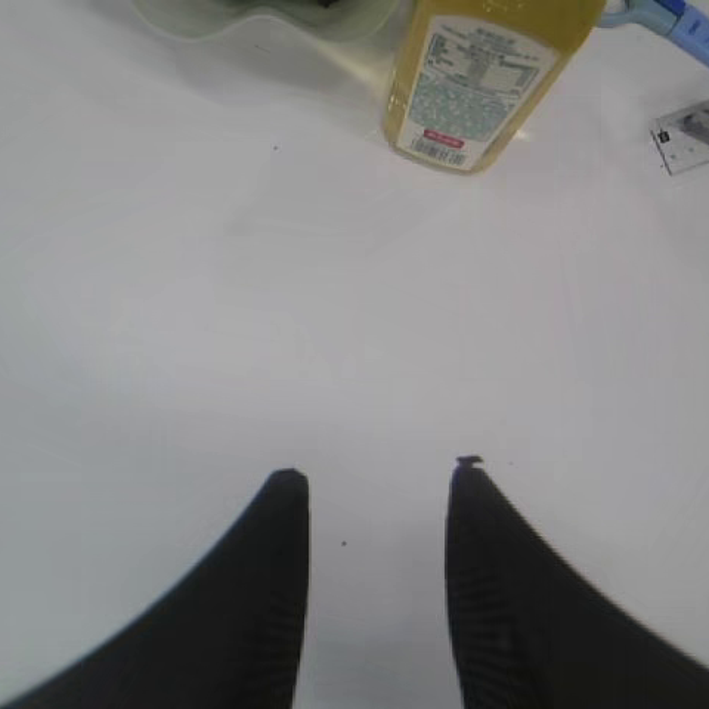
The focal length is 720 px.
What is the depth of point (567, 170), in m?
0.356
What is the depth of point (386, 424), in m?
0.334
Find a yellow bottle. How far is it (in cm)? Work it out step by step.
Position in the image: (477, 59)
Opposite edges: (402, 44), (545, 92)
Span in pixels = √((545 − 402)² + (92 − 44)²) = 151 px
True span ≈ 5.4 cm
Distance = focal length × true span ÷ span in pixels = 720 × 5.4 ÷ 151 = 25.7 cm
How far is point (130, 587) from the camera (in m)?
0.316
